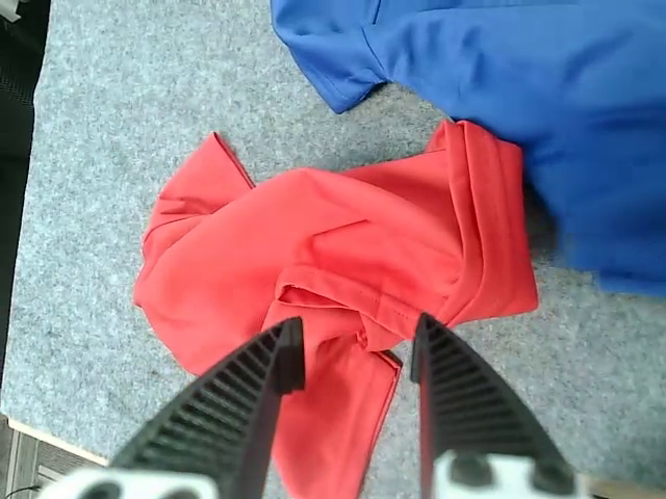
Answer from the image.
The distance between the lens and the red shirt at x=343, y=239 is 26.9 cm.
Pixel x=539, y=193 sits 25.9 cm from the camera.
Given pixel x=483, y=68 and pixel x=258, y=210, the farther one from the lens is pixel x=258, y=210.
The camera depth at pixel x=21, y=246 is 40.2 cm.
Of pixel x=134, y=214 and pixel x=406, y=475, the more distant from the viewpoint is pixel x=134, y=214.
From the red shirt at x=343, y=239 to pixel x=539, y=193 it is 11.0 cm.
